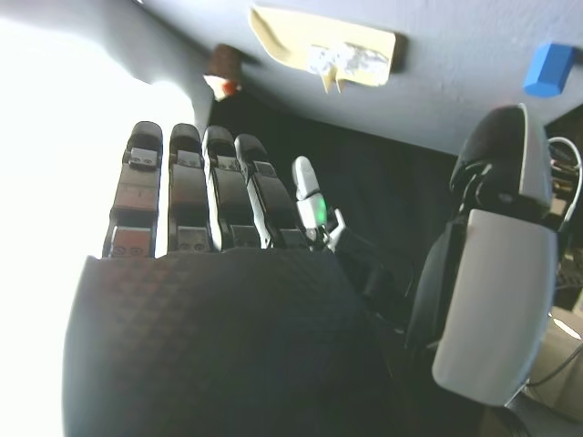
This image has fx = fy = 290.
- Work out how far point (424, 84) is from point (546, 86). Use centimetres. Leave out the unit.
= 19.5
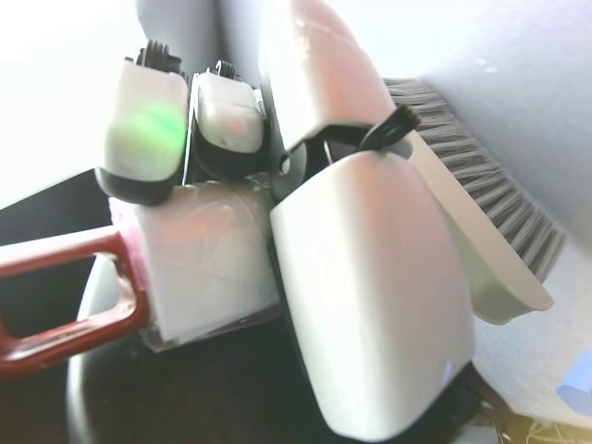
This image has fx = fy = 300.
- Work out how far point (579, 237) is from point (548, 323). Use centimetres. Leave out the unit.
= 8.1
